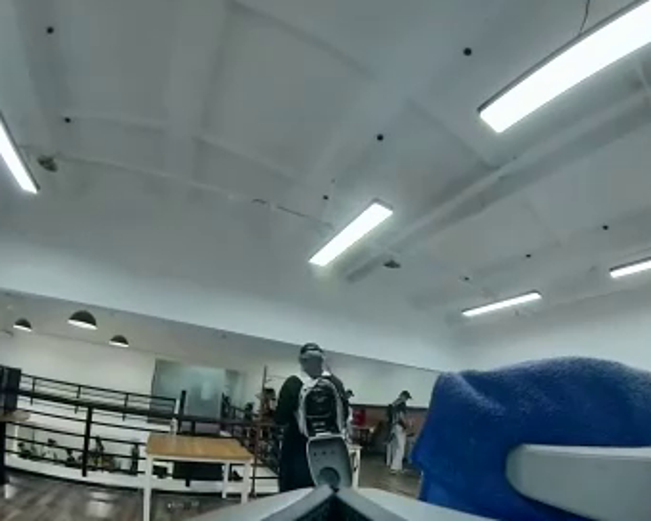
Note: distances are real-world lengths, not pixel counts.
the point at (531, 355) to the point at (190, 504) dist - 5.48 m
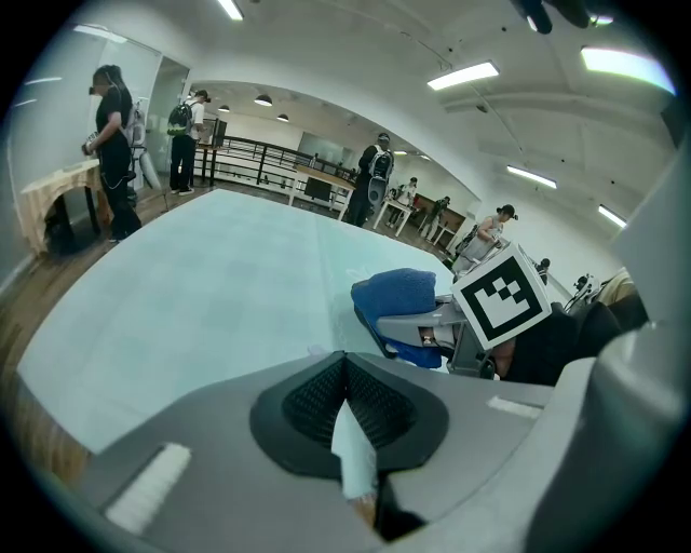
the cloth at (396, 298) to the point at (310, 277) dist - 0.19 m
